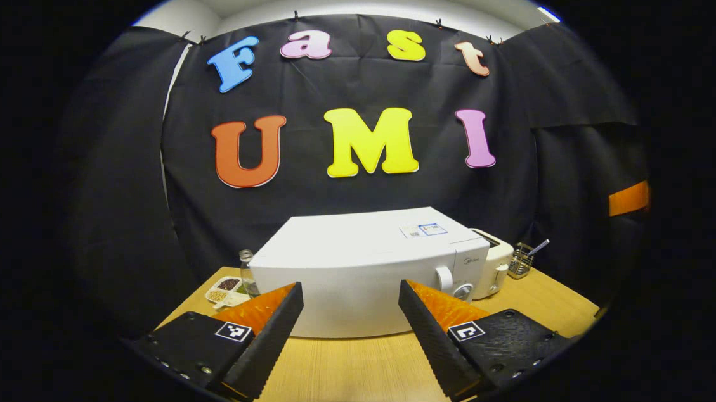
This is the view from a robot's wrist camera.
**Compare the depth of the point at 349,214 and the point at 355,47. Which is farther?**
the point at 355,47

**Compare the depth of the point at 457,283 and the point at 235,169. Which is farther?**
the point at 235,169

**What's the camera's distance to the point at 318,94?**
roughly 635 millimetres

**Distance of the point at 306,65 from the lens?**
roughly 603 millimetres

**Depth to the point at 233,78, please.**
roughly 554 millimetres

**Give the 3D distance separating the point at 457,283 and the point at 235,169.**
roughly 733 millimetres

